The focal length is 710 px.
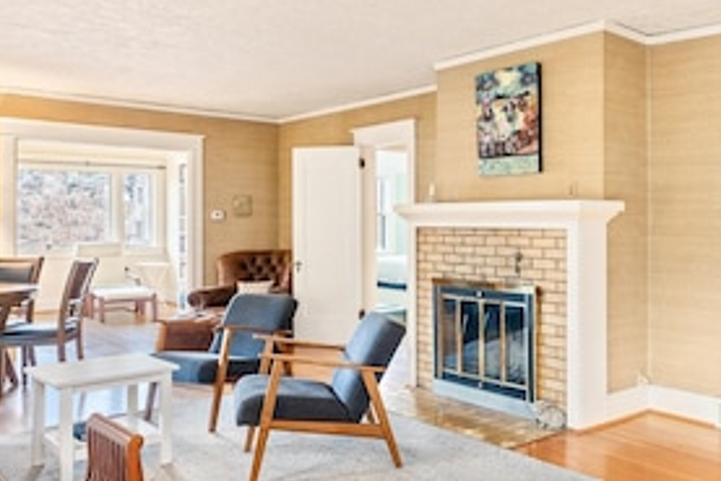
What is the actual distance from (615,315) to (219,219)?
551 centimetres

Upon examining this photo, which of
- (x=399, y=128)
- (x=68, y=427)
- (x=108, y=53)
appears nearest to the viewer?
(x=68, y=427)

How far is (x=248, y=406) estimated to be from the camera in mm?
3872

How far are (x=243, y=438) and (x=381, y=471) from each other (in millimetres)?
1071

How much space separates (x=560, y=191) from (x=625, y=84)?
2.67 ft

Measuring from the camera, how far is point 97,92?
7.76 meters

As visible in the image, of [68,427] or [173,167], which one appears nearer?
[68,427]

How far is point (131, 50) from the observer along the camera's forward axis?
5.83 metres

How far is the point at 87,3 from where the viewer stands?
4.65m

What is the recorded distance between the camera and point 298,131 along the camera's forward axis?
8.87 meters

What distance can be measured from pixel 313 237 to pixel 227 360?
2.35 meters

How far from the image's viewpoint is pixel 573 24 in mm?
4305

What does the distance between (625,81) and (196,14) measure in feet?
8.79

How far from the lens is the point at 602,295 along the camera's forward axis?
4339 mm

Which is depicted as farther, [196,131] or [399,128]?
[196,131]

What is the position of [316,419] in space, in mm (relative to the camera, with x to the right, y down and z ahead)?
(-179, 908, 3758)

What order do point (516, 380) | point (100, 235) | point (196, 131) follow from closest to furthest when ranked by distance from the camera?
point (516, 380)
point (196, 131)
point (100, 235)

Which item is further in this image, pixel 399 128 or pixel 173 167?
pixel 173 167

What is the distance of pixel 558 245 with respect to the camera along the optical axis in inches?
173

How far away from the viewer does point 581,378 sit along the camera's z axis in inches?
168

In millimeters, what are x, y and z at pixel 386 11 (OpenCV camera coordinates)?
(198, -1361, 4359)

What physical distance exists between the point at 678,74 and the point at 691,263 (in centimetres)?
126

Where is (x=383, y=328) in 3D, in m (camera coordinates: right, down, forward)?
(0.16, 0.47, 3.90)
